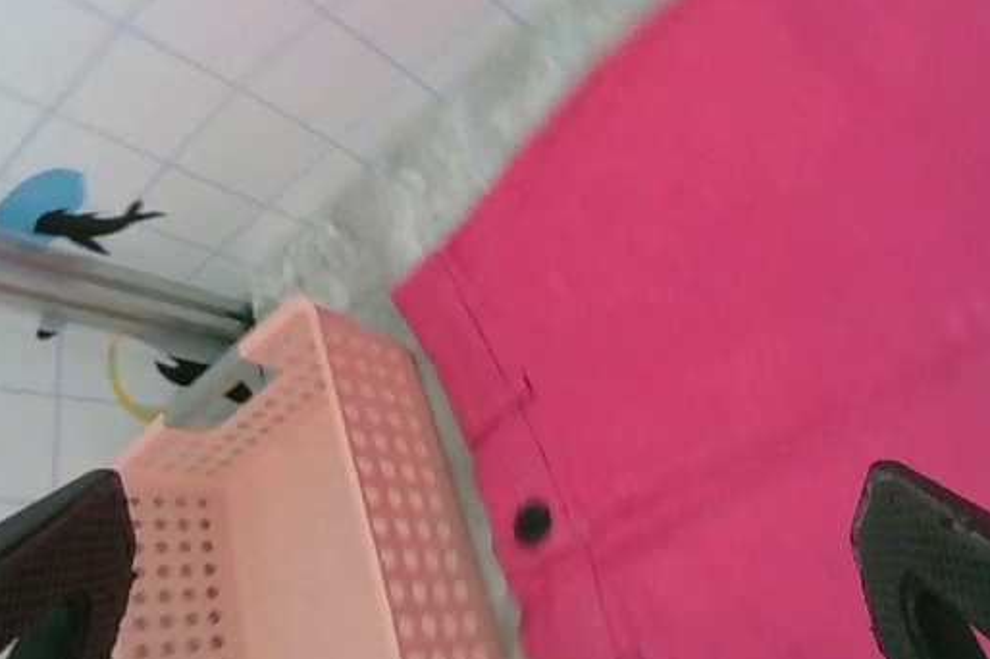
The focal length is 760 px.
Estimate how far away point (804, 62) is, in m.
0.351
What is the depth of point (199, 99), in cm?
45.7
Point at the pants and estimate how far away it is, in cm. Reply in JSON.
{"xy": [792, 164], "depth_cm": 34.1}
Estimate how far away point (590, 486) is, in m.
0.353
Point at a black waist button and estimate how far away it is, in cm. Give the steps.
Position in the image: (532, 521)
Endpoints: (532, 498), (532, 548)
Size in the image = 548 - 498 = 50 px
Real size: about 2.3 cm
Depth = focal length * real size / size in the image = 760 * 2.3 / 50 = 35.0 cm
